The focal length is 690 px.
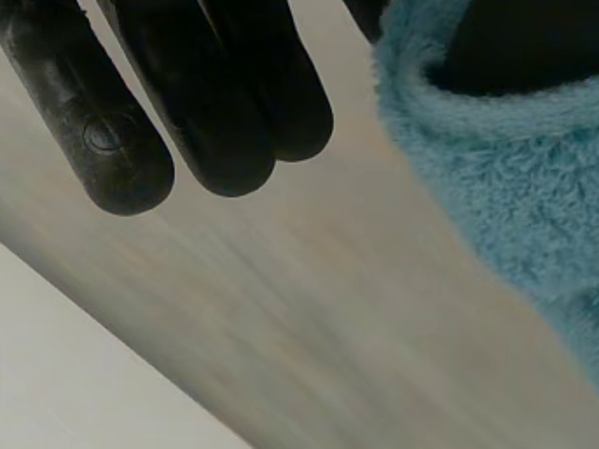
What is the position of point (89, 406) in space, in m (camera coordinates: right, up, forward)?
(-0.177, -0.154, 0.587)

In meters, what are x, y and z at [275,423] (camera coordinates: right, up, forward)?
(-0.020, -0.165, 0.576)

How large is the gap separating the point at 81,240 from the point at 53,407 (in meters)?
0.145

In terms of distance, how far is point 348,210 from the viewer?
1.837 ft

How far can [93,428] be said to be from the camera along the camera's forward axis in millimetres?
585

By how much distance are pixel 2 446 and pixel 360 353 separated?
1.041 ft

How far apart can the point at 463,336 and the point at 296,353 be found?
137 mm

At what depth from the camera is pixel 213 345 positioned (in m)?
0.584

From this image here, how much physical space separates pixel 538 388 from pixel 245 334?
240mm

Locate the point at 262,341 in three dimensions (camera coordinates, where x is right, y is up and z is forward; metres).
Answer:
(-0.030, -0.097, 0.576)

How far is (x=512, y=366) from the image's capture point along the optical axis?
0.542 m

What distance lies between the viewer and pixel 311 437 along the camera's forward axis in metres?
0.570

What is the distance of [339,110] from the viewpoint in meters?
0.560

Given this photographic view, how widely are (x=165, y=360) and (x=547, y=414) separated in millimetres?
316

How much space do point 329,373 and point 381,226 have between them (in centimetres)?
12.8

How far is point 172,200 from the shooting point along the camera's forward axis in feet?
1.920

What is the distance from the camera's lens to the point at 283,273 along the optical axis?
57.1 centimetres

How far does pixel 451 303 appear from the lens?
0.548 meters
